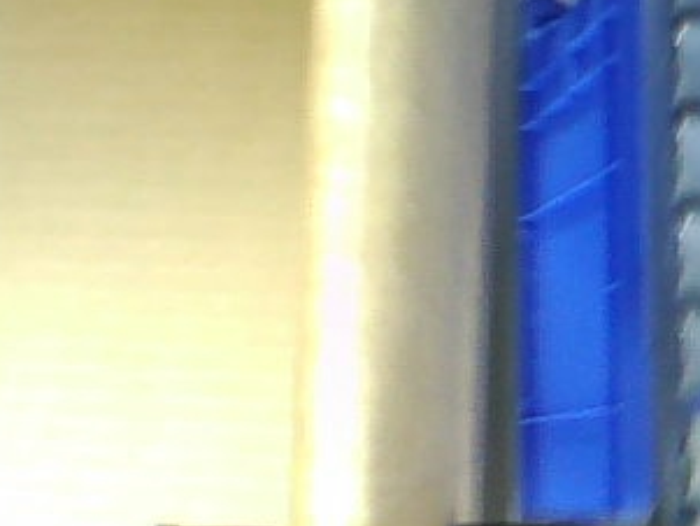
how about the surface at (410,166), is it farther than 7cm from the camera
Write 1 for yes and 0 for no. -> 1
How far are the surface at (410,166) and the surface at (410,455) from each other? (Unit: cm) Reply in plain English. -> My estimate is 2.4cm.
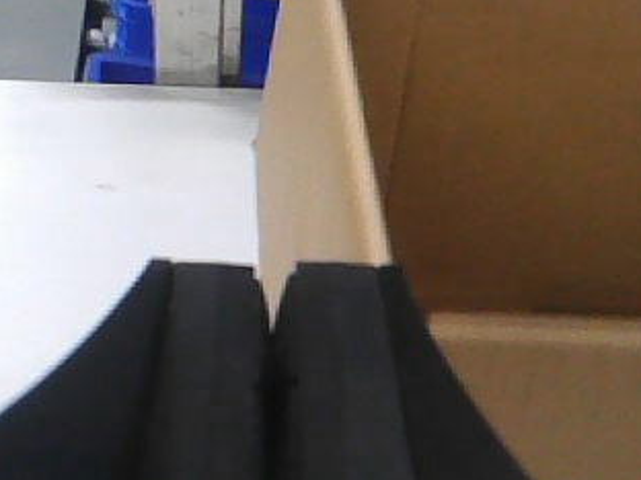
how about the surface at (300,440), is it farther than 6cm from the camera
Write 1 for yes and 0 for no. -> 1
How far are the surface at (300,440) and the surface at (455,35) from each other? (Unit: cm) Reply in plain English. -> My estimate is 38.8cm.
